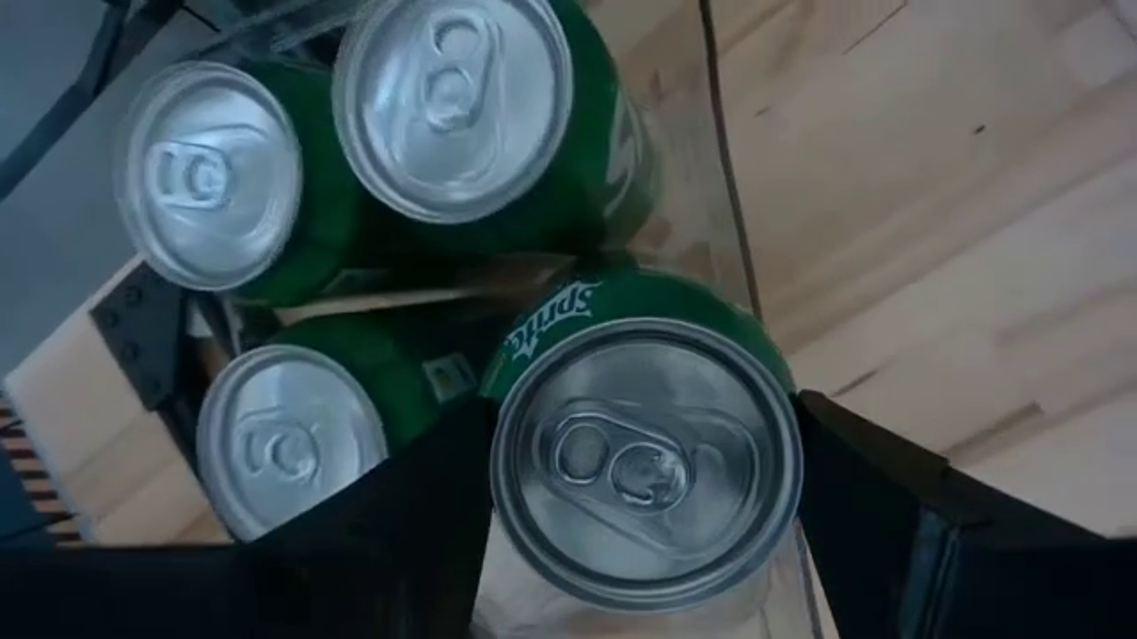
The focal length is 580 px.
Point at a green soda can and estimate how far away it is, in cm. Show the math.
Pixel: (254, 219)
Opposite edges: (185, 62), (304, 300)
Size in the image = sqrt((304 - 185)**2 + (300 - 62)**2) = 266 px
Actual size ~ 6.1 cm
Distance = focal length * actual size / size in the image = 580 * 6.1 / 266 = 13.3 cm
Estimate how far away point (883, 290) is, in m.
0.219
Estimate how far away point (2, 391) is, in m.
0.346
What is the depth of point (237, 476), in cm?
14.1
